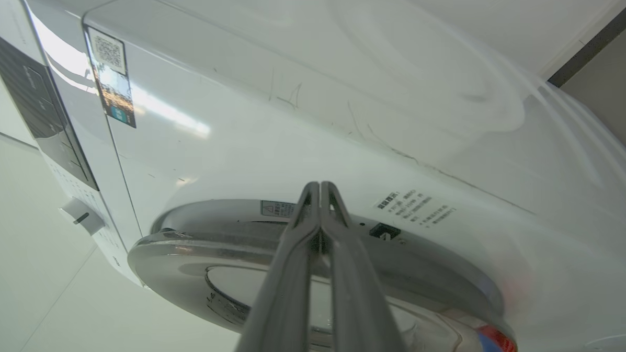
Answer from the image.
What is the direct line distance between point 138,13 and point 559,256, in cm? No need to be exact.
Around 35 cm.

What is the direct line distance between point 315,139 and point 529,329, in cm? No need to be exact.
Around 37 cm.

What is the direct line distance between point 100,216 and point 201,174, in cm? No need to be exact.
Around 21 cm.

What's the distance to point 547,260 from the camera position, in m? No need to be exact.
Around 0.20 m.

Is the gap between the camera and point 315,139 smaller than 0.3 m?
Yes.

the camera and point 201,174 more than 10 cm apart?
Yes.

